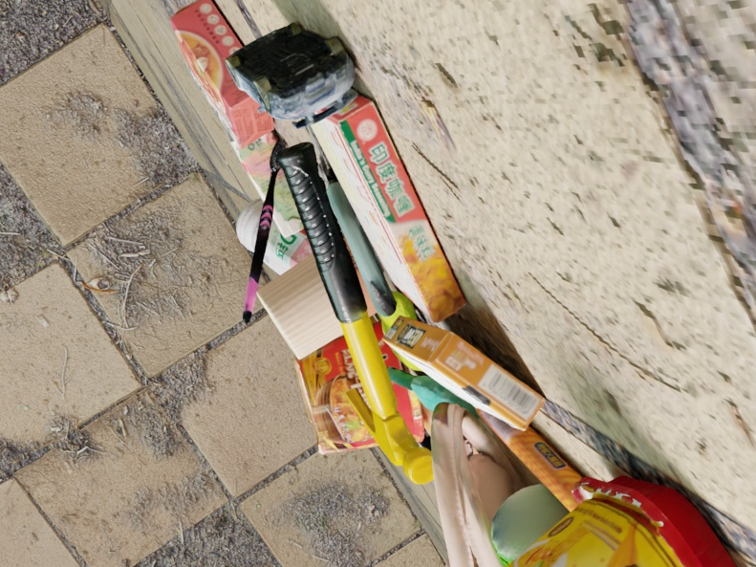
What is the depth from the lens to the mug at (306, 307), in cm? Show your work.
Edge pixels: (282, 273), (323, 346)
Actual size parallel to the image plane ≈ 8.1 cm
Size in pixels = √((323 - 282)² + (346 - 273)²) = 84 px
Focal length ≈ 880 px
Distance from the camera = focal length · actual size / size in pixels = 880 · 8.1 / 84 = 84.9 cm
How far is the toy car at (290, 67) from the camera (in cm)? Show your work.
Edge pixels: (239, 89), (339, 38)
Actual size parallel to the image plane ≈ 6.7 cm
Size in pixels = √((339 - 239)² + (89 - 38)²) = 112 px
Distance from the camera = focal length · actual size / size in pixels = 880 · 6.7 / 112 = 52.6 cm
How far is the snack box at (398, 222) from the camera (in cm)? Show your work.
Edge pixels: (340, 109), (445, 318)
Actual size parallel to the image plane ≈ 15.0 cm
Size in pixels = √((445 - 340)² + (318 - 109)²) = 234 px
Distance from the camera = focal length · actual size / size in pixels = 880 · 15.0 / 234 = 56.4 cm
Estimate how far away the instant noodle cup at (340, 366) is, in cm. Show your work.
Edge pixels: (306, 405), (421, 405)
Actual size parallel to the image plane ≈ 12.0 cm
Size in pixels = 421 - 306 = 115 px
Distance from the camera = focal length · actual size / size in pixels = 880 · 12.0 / 115 = 91.8 cm
